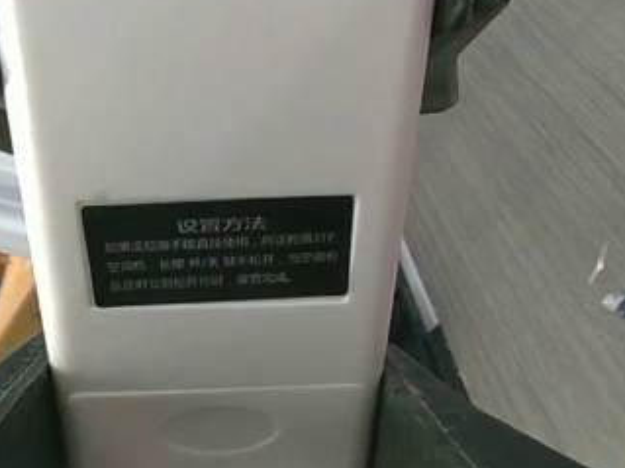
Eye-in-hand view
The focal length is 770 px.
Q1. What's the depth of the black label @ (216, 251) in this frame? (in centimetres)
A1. 10.2 centimetres

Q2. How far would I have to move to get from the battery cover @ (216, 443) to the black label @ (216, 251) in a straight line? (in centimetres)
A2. 3.6 centimetres

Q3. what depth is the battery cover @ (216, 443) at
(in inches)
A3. 4.8 inches

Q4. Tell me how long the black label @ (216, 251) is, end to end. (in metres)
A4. 0.035 metres

